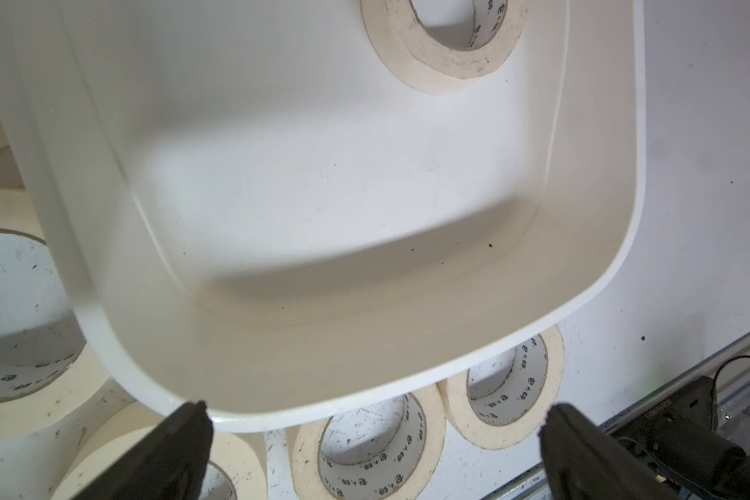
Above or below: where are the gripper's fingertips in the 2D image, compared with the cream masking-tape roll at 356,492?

above

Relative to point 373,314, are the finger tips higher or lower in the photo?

lower

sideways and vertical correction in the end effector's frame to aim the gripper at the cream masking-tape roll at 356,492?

left by 1.5 cm / down by 19.0 cm

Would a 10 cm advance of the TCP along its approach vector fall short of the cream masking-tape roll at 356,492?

nope

